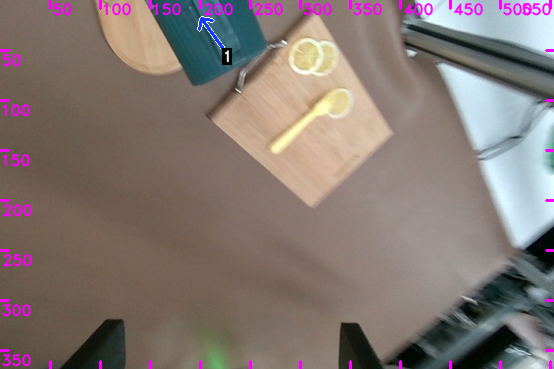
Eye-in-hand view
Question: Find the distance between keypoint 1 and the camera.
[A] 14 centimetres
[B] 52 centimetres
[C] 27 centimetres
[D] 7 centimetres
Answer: [C] 27 centimetres

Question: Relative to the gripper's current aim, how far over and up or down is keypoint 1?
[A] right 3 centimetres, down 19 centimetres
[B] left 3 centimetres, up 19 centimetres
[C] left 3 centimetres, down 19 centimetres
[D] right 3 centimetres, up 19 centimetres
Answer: [B] left 3 centimetres, up 19 centimetres

